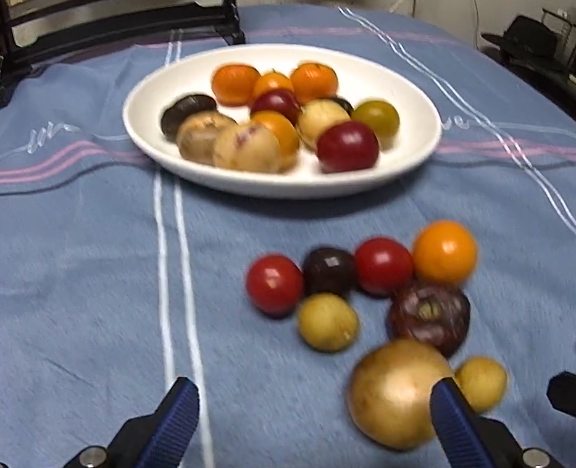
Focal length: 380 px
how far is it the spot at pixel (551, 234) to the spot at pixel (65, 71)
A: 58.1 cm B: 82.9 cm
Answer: A: 58.1 cm
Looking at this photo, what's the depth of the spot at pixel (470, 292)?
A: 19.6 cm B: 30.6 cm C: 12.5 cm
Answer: A: 19.6 cm
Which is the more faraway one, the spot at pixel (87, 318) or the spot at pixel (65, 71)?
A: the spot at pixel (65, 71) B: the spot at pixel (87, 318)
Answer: A: the spot at pixel (65, 71)
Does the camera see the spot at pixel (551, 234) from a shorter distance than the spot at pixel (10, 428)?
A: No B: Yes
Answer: A: No
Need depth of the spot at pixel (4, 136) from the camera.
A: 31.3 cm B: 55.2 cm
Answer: A: 31.3 cm
